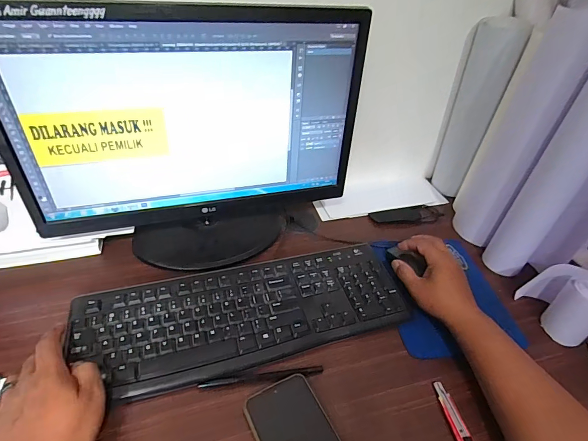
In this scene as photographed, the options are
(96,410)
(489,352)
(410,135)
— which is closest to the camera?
(96,410)

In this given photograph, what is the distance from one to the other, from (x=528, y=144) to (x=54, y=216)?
2.168ft

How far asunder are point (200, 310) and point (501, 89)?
1.951ft

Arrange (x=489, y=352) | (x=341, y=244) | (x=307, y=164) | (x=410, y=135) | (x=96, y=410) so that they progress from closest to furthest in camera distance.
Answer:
(x=96, y=410) < (x=489, y=352) < (x=307, y=164) < (x=341, y=244) < (x=410, y=135)

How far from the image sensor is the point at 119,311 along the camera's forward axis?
0.461m

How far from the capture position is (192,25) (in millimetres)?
387

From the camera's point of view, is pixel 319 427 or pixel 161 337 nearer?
pixel 319 427

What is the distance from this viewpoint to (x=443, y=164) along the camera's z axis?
0.743 m

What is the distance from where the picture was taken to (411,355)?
1.551 ft

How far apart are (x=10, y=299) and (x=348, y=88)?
552 millimetres

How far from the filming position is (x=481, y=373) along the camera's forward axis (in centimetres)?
41.8

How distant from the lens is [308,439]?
371mm

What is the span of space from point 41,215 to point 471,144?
2.324 ft

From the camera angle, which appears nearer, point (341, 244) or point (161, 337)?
point (161, 337)

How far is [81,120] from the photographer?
0.410 meters

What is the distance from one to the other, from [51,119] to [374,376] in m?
0.485

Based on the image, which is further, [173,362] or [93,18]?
[173,362]

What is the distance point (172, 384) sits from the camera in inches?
16.15

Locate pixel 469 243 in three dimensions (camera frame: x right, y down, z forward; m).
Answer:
(0.319, 0.042, 0.646)

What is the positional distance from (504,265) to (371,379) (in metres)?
0.326

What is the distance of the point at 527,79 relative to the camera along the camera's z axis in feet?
1.654

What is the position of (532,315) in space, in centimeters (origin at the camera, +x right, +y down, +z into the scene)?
(36.5, 14.6, 54.5)

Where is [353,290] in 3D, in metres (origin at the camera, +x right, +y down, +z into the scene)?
(0.086, 0.102, 0.517)
